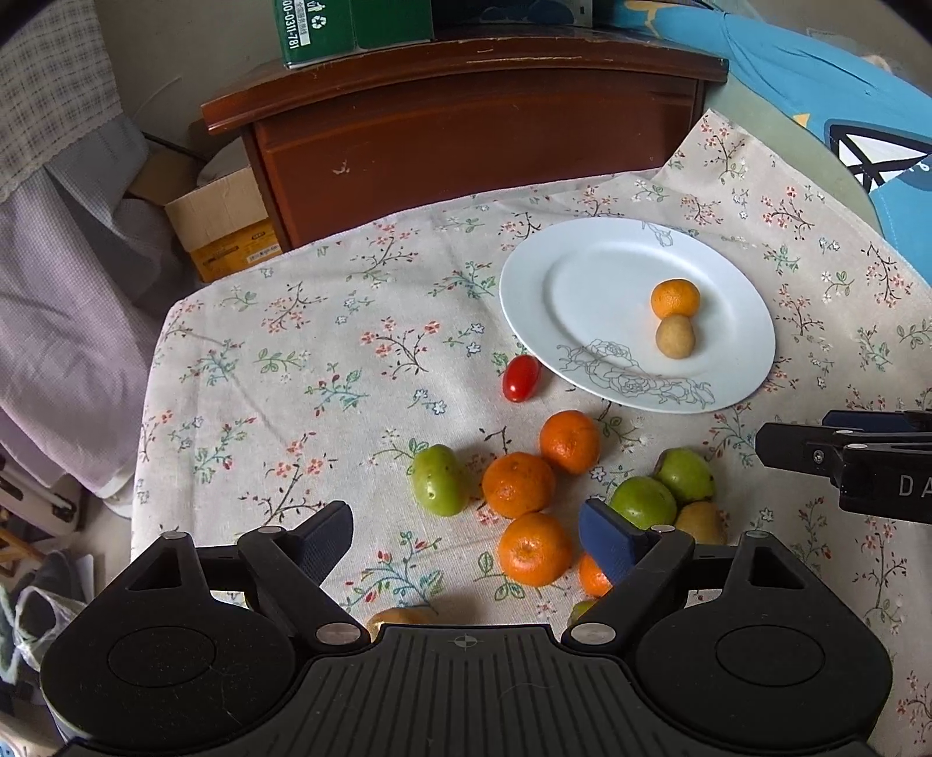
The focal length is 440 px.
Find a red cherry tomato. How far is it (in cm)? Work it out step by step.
Pixel: (522, 377)
Endpoints: (509, 401), (532, 356)
Size in the image = √((532 − 509)² + (401 − 356)²) = 51 px
Actual size ≈ 3.0 cm
Distance = focal length × actual size / size in the image = 440 × 3.0 / 51 = 25.9 cm
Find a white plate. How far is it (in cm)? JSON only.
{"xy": [571, 257], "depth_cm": 32.5}
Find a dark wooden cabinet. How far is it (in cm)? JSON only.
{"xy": [466, 123], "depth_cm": 32.0}
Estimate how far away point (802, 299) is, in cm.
29.9
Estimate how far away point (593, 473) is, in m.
0.23
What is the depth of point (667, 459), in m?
0.20
